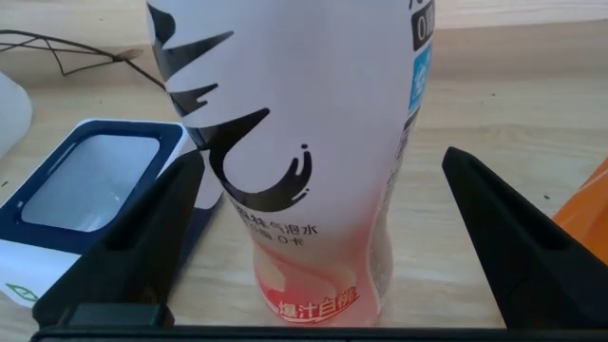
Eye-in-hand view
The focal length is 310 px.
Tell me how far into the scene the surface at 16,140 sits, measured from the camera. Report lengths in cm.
32.3 cm
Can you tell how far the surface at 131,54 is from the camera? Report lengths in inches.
17.6 in
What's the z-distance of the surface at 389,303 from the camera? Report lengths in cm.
15.7 cm
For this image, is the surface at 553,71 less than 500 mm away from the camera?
Yes
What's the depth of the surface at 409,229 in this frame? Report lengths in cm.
18.5 cm
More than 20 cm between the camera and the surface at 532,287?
No
